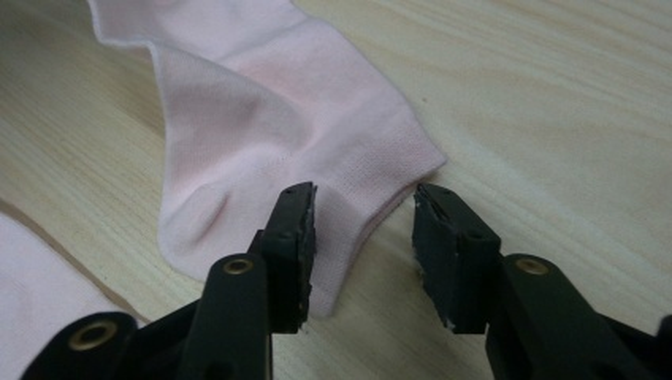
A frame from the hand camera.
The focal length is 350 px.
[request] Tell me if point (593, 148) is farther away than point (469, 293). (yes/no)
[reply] Yes
